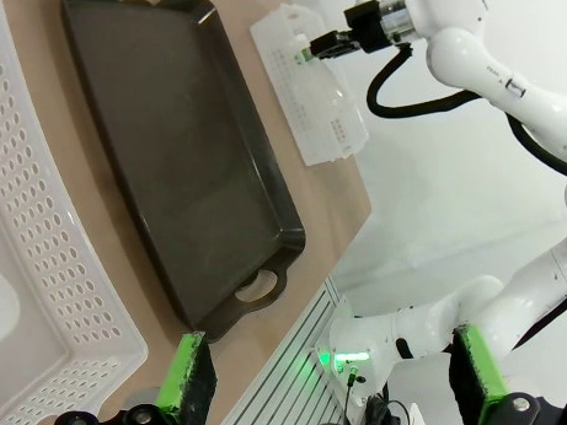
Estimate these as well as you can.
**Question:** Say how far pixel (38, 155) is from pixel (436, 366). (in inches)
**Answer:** Close to 68.3 in.

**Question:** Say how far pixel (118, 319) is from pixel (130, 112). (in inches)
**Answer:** Close to 9.2 in.

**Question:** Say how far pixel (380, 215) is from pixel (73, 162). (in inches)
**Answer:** Close to 60.7 in.

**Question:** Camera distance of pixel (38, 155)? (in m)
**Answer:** Depth: 0.255 m.

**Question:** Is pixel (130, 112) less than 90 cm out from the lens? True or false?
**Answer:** True.

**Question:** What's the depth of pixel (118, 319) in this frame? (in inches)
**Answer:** The depth is 11.0 in.

